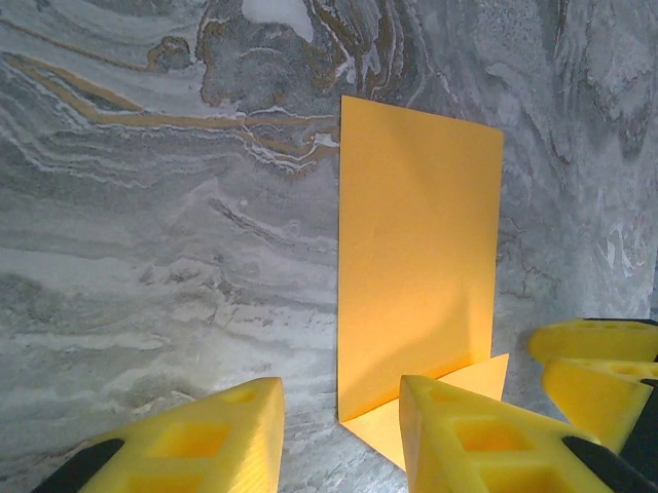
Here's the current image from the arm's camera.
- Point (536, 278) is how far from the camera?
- approx. 23.6 centimeters
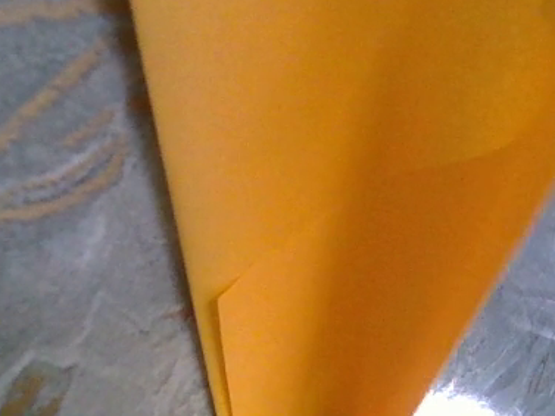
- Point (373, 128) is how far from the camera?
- approx. 6.9 centimeters
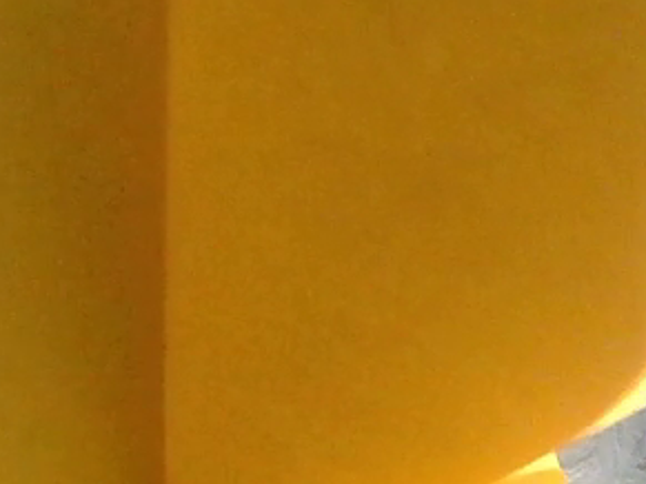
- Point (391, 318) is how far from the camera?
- approx. 7.4 centimeters
